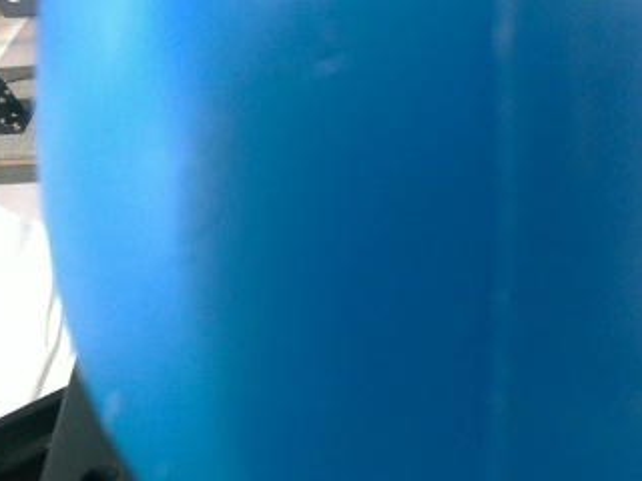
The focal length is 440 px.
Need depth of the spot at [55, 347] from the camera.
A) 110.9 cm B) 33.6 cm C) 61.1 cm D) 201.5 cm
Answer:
B) 33.6 cm
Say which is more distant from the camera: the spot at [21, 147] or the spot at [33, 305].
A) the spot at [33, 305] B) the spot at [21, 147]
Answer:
B) the spot at [21, 147]
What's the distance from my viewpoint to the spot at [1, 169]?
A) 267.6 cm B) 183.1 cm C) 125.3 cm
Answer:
C) 125.3 cm
